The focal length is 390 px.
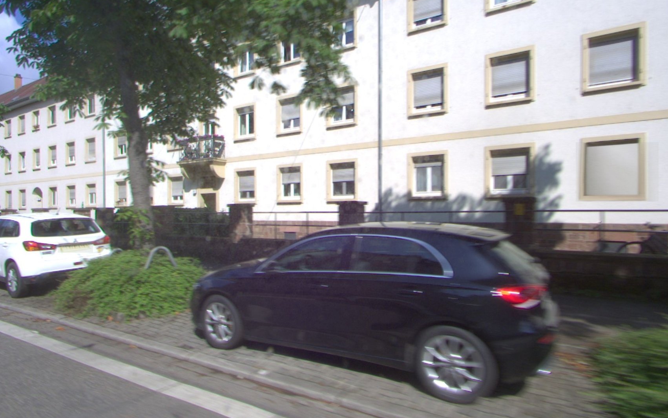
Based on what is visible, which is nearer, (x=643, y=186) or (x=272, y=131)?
(x=643, y=186)

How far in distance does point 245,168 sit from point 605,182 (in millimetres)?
14404

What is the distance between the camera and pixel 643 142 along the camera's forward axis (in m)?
11.0

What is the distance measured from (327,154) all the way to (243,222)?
6.56 metres

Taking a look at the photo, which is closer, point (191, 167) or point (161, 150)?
point (191, 167)

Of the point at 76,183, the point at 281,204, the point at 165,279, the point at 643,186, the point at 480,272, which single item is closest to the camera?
the point at 480,272

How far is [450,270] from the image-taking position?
3.32 meters

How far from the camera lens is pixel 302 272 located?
4164mm

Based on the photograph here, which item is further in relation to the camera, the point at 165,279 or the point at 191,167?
the point at 191,167

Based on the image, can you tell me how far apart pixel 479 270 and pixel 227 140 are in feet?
58.9

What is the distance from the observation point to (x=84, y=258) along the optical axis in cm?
666

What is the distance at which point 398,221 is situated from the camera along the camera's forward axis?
14801 mm

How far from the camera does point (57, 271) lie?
24.8 feet

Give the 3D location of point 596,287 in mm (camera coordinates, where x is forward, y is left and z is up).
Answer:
(6495, -4374, -1261)

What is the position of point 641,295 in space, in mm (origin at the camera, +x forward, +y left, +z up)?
(6182, -4872, -1319)

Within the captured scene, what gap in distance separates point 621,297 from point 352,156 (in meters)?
10.8

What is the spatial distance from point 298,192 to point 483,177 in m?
8.17

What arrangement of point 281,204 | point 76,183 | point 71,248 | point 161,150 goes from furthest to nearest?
point 76,183 → point 161,150 → point 281,204 → point 71,248

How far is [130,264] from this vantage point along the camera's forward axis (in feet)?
21.0

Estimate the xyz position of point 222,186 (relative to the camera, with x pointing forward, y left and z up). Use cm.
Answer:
(1967, 572, 114)

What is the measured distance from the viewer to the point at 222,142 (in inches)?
774

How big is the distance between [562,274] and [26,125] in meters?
39.6

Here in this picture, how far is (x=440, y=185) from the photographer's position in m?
14.2
